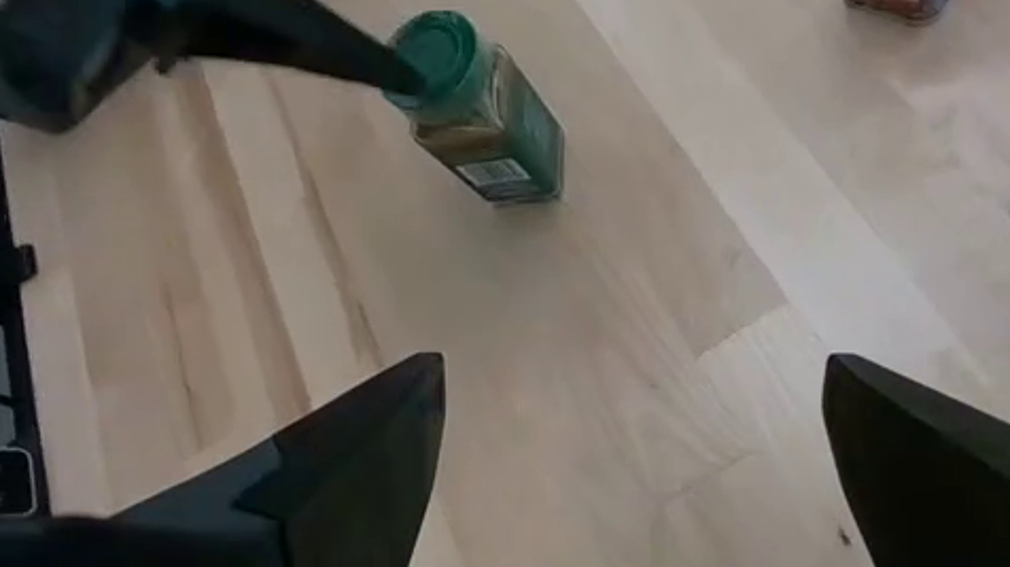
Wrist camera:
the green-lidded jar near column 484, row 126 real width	5.3cm
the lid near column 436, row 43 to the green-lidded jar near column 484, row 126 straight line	3.7cm
